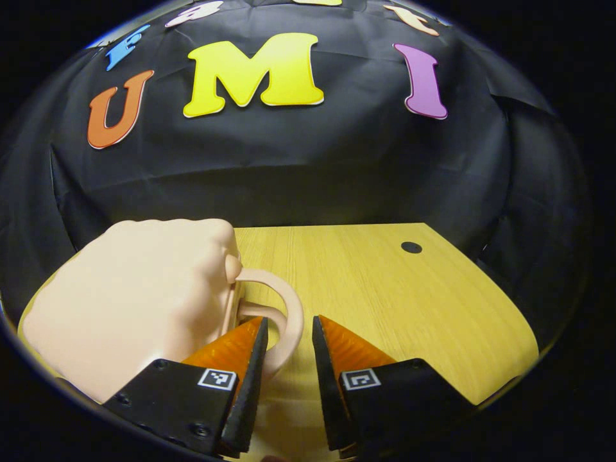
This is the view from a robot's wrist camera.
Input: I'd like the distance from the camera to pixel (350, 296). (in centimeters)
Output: Around 28.5 centimeters
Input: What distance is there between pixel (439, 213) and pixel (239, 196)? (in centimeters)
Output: Around 55.6 centimeters
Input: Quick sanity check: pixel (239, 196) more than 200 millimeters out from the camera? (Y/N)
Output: Y
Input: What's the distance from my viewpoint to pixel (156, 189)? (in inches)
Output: Around 16.3 inches
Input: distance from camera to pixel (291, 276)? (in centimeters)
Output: Around 32.6 centimeters
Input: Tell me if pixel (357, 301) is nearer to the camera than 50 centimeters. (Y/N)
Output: Y
